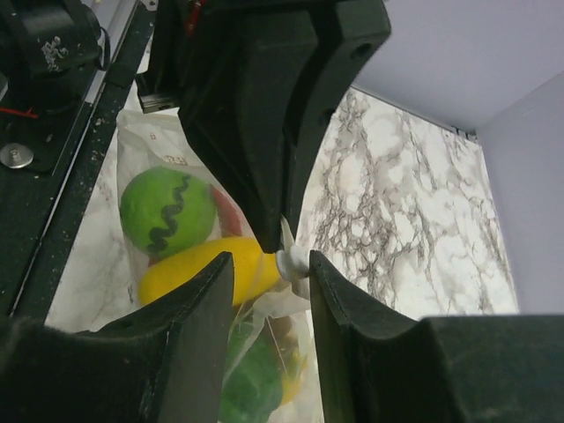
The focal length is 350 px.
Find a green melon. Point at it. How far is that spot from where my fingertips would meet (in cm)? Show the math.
Where the fingertips would meet: pixel (270, 259), depth ≈ 14.9 cm
Green melon: pixel (167, 207), depth ≈ 27.3 cm
Forward = object depth - fingertip depth = 27.3 - 14.9 = 12.4 cm
Right of the fingertips ≈ -8.6 cm
Down from the fingertips ≈ -2.4 cm
Distance = √(forward² + right² + down²) = √(12.4² + (-8.6)² + (-2.4)²) = 15.3 cm
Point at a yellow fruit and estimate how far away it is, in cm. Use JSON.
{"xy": [257, 275], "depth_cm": 28.2}
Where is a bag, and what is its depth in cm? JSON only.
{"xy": [181, 219], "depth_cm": 27.5}
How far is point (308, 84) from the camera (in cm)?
12.2
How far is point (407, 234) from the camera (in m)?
0.572
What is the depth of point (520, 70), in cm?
66.2
